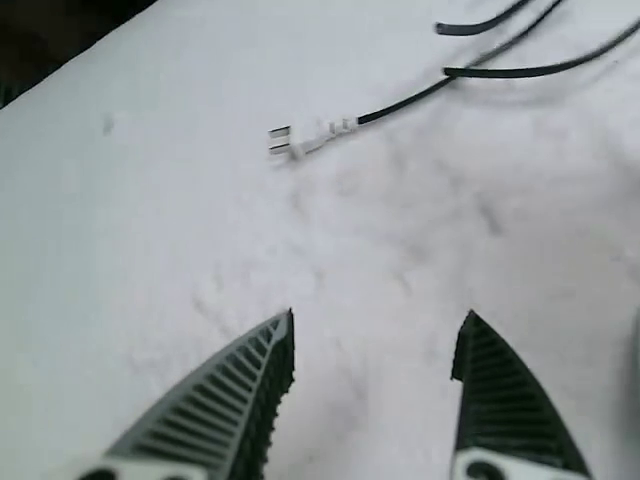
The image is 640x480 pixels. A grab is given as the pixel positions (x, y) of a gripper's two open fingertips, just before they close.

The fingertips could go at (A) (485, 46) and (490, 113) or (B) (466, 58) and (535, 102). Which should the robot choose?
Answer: A

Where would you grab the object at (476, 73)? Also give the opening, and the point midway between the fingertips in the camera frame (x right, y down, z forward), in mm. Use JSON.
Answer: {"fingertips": [[494, 102], [500, 57]], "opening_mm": 28, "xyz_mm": [89, -82, 230]}

